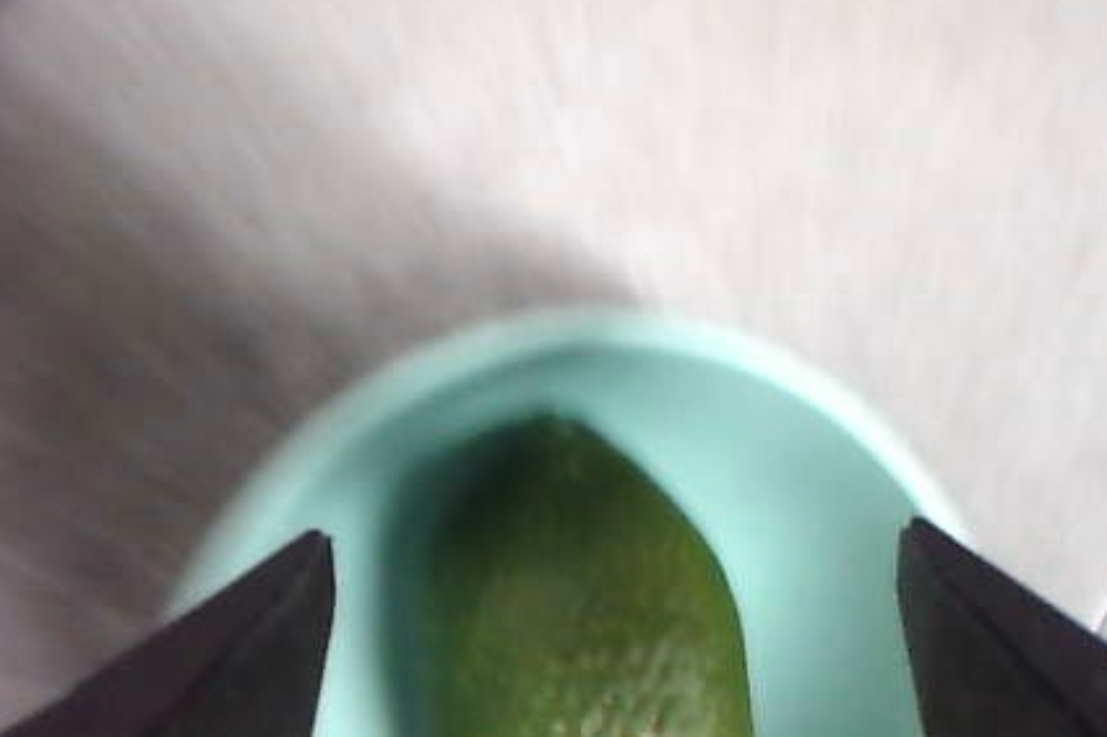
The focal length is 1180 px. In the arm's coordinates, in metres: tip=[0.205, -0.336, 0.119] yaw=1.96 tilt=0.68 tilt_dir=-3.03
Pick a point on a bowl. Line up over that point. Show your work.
Bowl: at (785, 470)
Going straight down, the gripper lands at: (553, 580)
Error right in the image: about 0.039 m
Error up in the image: about 0.018 m
Image right, in the arm's axes = (cos(yaw), sin(yaw)) = (cos(1.96), sin(1.96)) = (-0.379, 0.925)
Image up, in the arm's axes = (-sin(yaw), cos(yaw)) = (-0.925, -0.379)
Move = error right * image right + error up * image up = 0.039 * (-0.379, 0.925) + 0.018 * (-0.925, -0.379) = (-0.031, 0.029) m
New position = tip + move = (0.205, -0.336) + (-0.031, 0.029) = (0.174, -0.307) m
Length of the move = sqrt((-0.031)^2 + 0.029^2) = 0.042 m
Lined up to begin with (within 0.02 m)? 0.042 >= 0.02, so no
